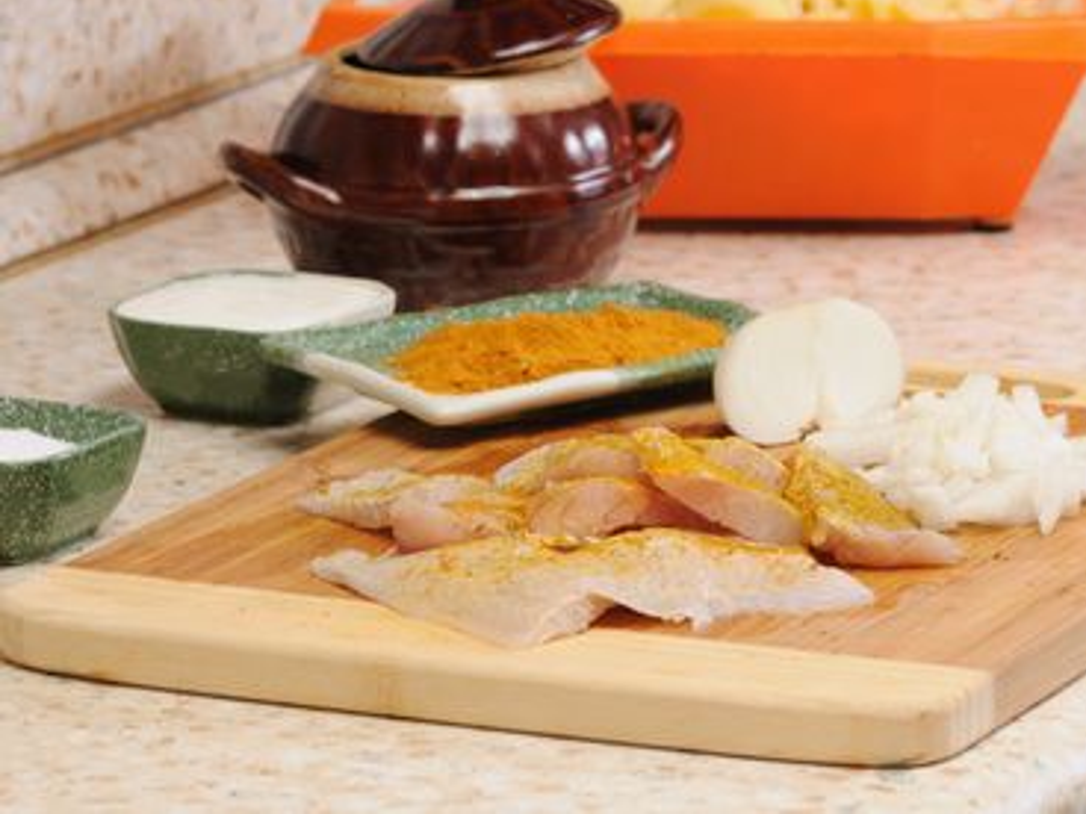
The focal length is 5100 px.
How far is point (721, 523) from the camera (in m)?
1.41
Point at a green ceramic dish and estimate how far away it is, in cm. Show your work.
Position in the image: (506, 402)
Endpoints: (270, 355), (754, 314)
Size in pixels = √((754 − 270)² + (355 − 314)²) = 486 px
Actual size ≈ 14.6 cm
Depth = focal length × actual size ÷ size in pixels = 5100 × 14.6 ÷ 486 = 153.2 cm
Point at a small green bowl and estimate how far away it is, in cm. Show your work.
Position in the image: (222, 361)
Endpoints: (128, 367), (393, 308)
Size in pixels = √((393 − 128)² + (367 − 308)²) = 271 px
Actual size ≈ 8.3 cm
Depth = focal length × actual size ÷ size in pixels = 5100 × 8.3 ÷ 271 = 156.2 cm
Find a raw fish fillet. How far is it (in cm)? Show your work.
Position in the image: (591, 582)
Endpoints: (320, 576), (857, 582)
Size in pixels = √((857 − 320)² + (582 − 576)²) = 537 px
Actual size ≈ 14.3 cm
Depth = focal length × actual size ÷ size in pixels = 5100 × 14.3 ÷ 537 = 135.8 cm
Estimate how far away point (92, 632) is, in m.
1.37
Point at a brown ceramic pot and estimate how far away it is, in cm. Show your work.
Position in the image: (464, 145)
Endpoints: (252, 193), (671, 110)
Size in pixels = √((671 − 252)² + (193 − 110)²) = 427 px
Actual size ≈ 13.7 cm
Depth = focal length × actual size ÷ size in pixels = 5100 × 13.7 ÷ 427 = 163.6 cm
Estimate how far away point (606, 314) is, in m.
1.58
